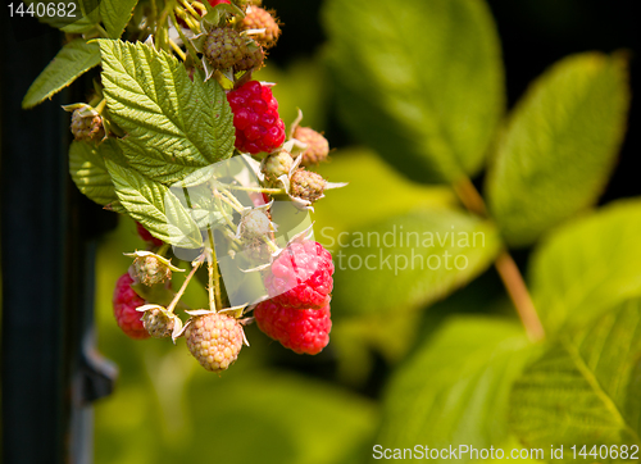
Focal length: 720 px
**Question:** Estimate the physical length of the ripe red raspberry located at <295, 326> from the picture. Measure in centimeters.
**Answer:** 1.9 cm

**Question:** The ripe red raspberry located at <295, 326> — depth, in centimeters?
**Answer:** 17.5 cm

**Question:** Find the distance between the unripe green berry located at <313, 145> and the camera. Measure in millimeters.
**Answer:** 183 mm

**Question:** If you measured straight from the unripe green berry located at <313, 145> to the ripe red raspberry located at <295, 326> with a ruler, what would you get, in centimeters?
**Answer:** 4.6 cm

